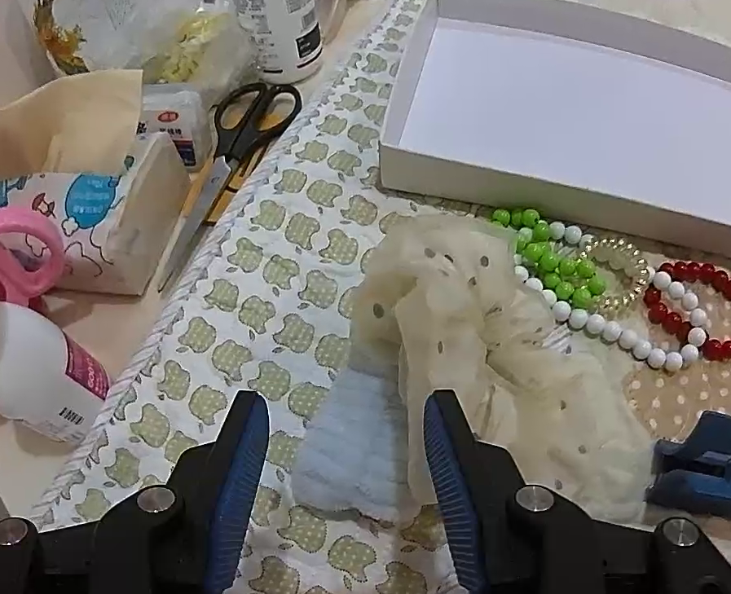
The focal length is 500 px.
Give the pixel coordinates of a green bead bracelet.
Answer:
[552, 260]

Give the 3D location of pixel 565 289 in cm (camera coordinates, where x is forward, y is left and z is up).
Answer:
(22.8, -9.7, 0.3)

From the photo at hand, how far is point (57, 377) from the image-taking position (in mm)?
182

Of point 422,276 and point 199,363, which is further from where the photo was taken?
point 199,363

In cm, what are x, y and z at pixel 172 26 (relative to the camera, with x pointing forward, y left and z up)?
(28.2, 12.8, 18.0)

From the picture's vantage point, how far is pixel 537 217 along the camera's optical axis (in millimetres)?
247

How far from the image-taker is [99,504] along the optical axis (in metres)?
0.191

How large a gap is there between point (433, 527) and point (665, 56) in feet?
1.299

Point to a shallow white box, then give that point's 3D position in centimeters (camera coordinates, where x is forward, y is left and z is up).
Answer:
[591,209], at (24.0, -11.8, 4.5)

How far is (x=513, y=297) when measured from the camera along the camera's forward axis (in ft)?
0.673

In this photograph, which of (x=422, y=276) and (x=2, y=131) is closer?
(x=422, y=276)

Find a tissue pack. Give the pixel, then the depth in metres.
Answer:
[77, 217], 0.232 metres

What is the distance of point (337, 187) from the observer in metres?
0.274

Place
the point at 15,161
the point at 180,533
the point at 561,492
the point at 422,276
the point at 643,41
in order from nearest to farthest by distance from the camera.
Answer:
the point at 180,533, the point at 422,276, the point at 561,492, the point at 15,161, the point at 643,41

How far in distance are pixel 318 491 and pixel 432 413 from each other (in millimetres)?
82

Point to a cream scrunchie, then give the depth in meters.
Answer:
(451,314), 0.156 meters

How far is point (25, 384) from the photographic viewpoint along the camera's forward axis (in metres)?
0.167

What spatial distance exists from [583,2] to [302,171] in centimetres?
34.3

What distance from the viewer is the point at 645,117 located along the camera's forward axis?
0.297 m

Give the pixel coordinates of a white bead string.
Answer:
(616,331)

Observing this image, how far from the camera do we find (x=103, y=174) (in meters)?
0.236

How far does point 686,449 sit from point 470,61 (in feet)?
0.959
